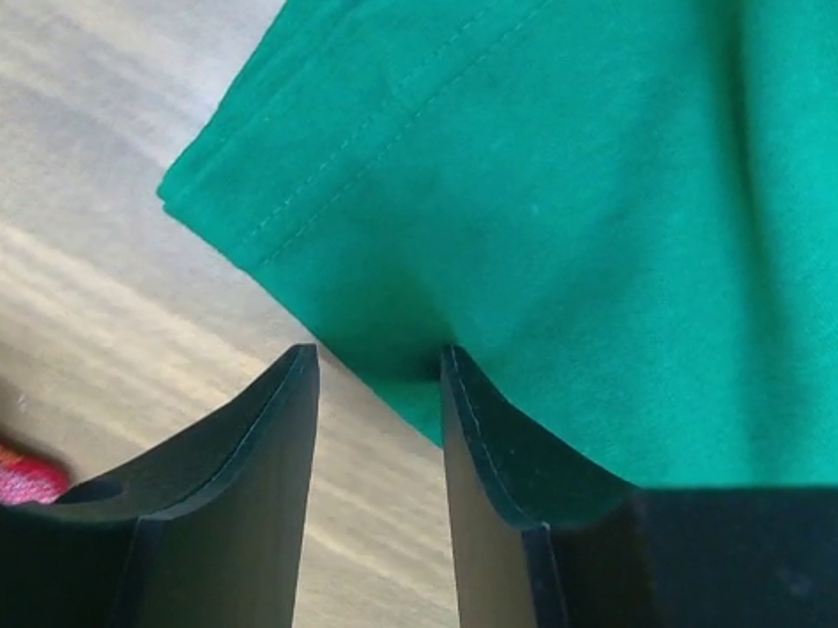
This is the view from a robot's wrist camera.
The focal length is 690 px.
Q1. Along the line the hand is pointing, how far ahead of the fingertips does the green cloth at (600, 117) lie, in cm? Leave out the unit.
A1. 2.6

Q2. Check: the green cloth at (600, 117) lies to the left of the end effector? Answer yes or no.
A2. No.

